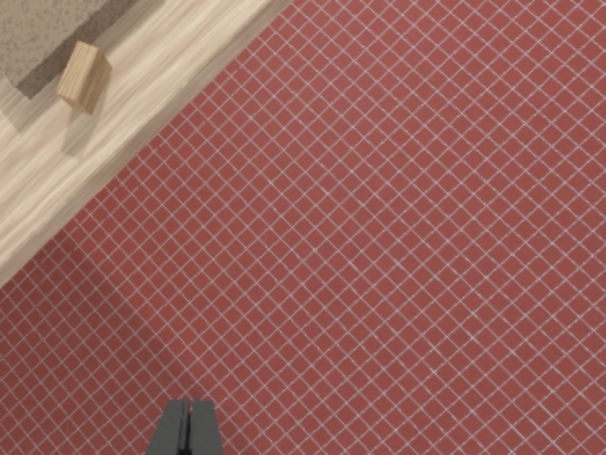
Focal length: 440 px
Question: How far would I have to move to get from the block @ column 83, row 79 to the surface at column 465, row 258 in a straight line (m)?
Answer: 0.974 m

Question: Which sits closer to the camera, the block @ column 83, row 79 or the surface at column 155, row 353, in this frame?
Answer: the block @ column 83, row 79

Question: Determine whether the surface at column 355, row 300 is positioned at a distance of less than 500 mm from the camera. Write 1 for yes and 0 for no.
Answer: 0

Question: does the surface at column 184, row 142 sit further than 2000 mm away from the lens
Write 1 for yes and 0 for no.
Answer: 0

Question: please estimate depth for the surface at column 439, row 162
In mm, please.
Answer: 1158 mm

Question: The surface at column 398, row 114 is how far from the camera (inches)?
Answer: 46.3 in

